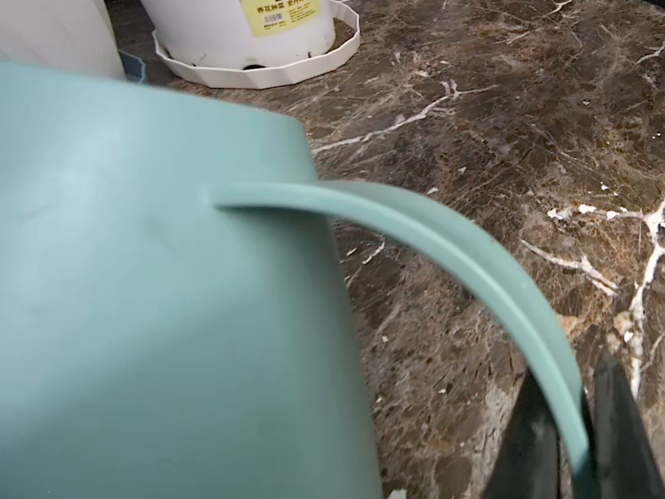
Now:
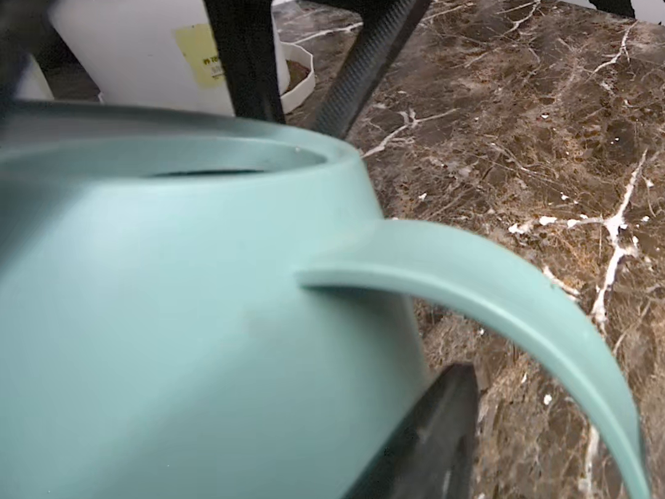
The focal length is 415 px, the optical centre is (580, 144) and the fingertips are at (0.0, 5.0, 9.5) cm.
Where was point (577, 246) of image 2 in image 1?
[616, 239]
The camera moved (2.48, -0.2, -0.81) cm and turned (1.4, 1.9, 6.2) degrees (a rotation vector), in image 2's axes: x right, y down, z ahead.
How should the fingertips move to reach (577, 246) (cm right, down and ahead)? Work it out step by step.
Match in image 1: (616, 239)
Lens distortion: small
With the camera's turn undone = (616, 239) rotated by (-1.4, -1.9, -6.2) degrees = (613, 246)
Shift in x = 613 − 577 = 36 px
Pixels from centre = 613 − 580 = 33 px
Depth = (focal length × move right − pixels from centre × move ahead) ÷ shift = (415 × 2.48 − 33 × (-0.81)) ÷ 36 = (1029.2 − (-26.73)) ÷ 36 = 1055.93 ÷ 36 = 29.3 cm
Right of the camera ≈ -0.2 cm
Down from the camera ≈ 6.8 cm
From the fingertips = (right, down, depth) − fingertips = (-0.2, 6.8, 29.3) − (0.0, 5.0, 9.5) = (-0.2, 1.8, 19.8) cm
Would the fingertips close on that exact spot? no
